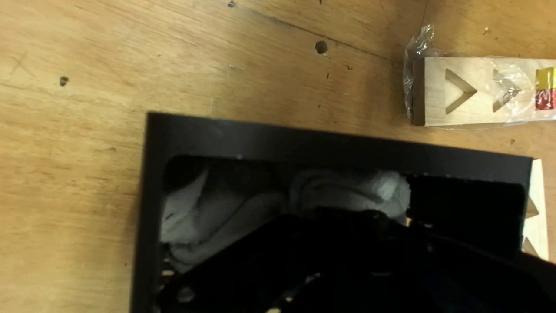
The z-distance from the camera to the plastic-wrapped strip at [482, 91] is 26 cm.
The direct distance between the plastic-wrapped strip at [482, 91] and point [137, 171] works out to 27 cm.
From the look of it, point [81, 107] is 19 cm from the camera.
From point [219, 16] to point [88, 108] it is 10 cm.
The depth of point [219, 16] is 21 cm.
Along the camera's viewing axis, point [6, 150] is 18 cm out.
Point [88, 108] is at a depth of 19 cm.
Along the camera's viewing axis, point [137, 171] is 20 cm out.
